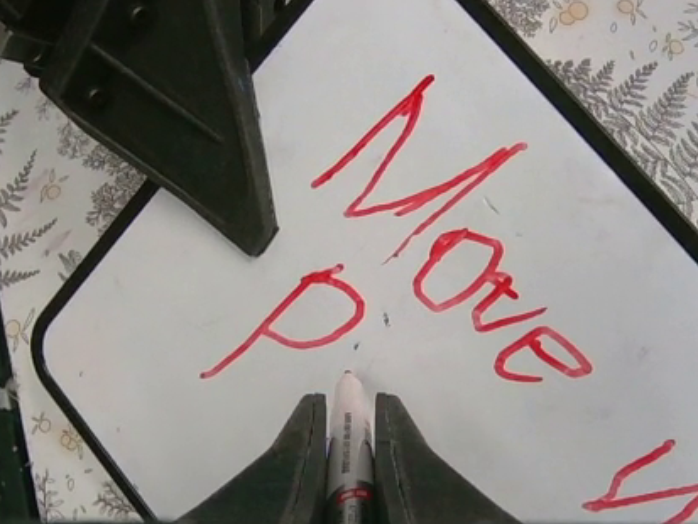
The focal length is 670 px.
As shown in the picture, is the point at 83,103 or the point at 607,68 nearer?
the point at 83,103

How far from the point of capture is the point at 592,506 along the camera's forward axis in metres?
0.18

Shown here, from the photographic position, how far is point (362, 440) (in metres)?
0.12

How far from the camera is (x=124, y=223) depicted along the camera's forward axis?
0.24 m

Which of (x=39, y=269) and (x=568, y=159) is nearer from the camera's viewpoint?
(x=568, y=159)

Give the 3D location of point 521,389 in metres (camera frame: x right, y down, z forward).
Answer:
(0.050, 0.037, 0.189)

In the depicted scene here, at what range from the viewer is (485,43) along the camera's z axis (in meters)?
0.19

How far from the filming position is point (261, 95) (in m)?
0.21

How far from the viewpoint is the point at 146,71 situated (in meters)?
0.21

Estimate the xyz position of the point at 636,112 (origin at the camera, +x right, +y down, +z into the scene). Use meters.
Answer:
(0.140, -0.073, 0.328)

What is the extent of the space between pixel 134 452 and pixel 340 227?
11.7 centimetres

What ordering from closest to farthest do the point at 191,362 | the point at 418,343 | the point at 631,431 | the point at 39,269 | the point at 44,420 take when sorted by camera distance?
the point at 631,431 < the point at 418,343 < the point at 191,362 < the point at 44,420 < the point at 39,269

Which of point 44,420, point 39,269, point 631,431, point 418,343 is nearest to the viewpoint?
point 631,431

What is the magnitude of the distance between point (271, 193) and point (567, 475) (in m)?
0.12

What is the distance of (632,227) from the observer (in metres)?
0.18

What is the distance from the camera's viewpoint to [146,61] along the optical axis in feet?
0.70

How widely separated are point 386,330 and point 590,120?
0.08 m

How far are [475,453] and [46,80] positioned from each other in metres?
0.18

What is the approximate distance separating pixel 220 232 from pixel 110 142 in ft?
0.15

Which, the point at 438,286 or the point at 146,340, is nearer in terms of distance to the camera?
the point at 438,286

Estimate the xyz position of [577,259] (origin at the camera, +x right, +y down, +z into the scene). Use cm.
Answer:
(6.3, -0.1, 18.3)

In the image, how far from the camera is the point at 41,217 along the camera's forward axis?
1.119ft

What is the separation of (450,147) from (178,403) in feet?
0.42
